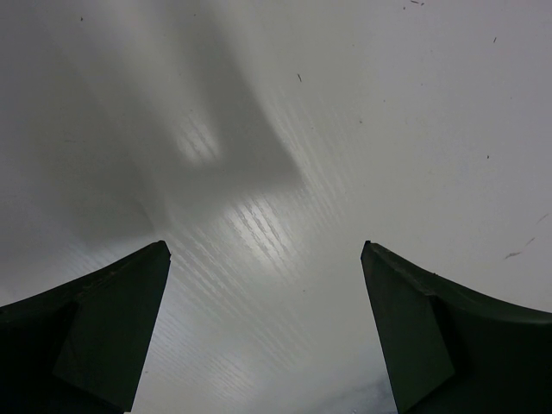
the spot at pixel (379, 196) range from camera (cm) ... 20.3
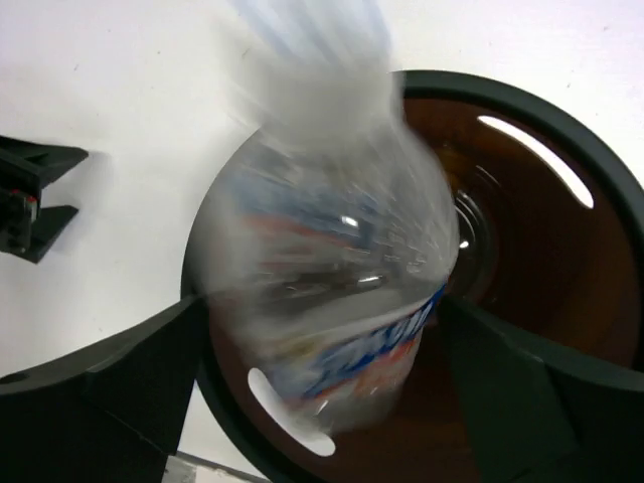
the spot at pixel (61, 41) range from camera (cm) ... 47.7
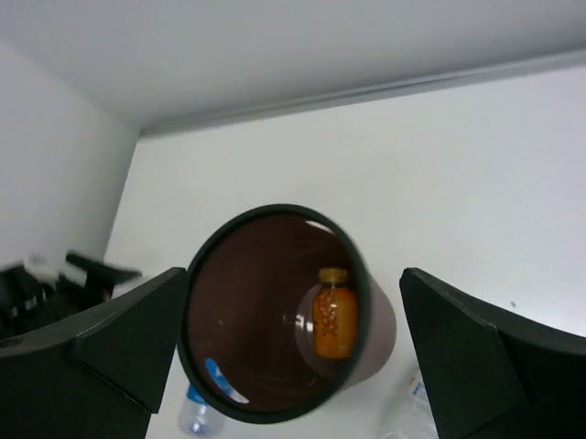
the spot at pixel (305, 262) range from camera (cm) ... 46.7
